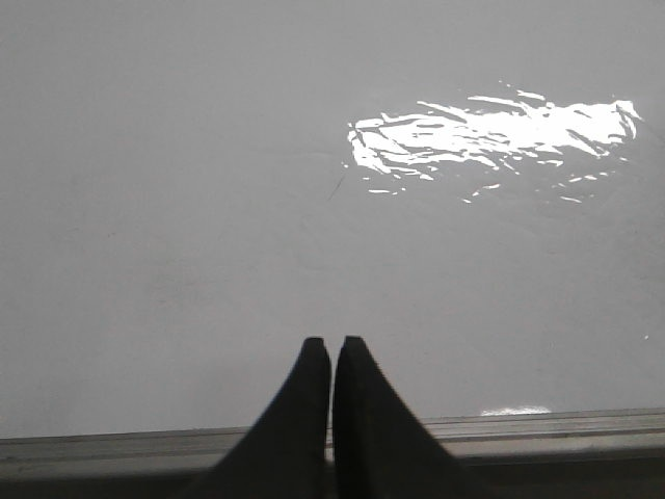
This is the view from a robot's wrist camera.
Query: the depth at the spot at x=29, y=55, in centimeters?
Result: 30.8 cm
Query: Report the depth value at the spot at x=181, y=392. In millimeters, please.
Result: 244 mm
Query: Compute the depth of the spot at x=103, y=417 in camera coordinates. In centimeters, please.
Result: 24.1 cm
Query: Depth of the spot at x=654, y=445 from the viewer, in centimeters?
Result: 23.2 cm
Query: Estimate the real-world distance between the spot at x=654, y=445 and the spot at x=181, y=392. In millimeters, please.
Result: 217 mm
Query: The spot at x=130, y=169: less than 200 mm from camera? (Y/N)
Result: N
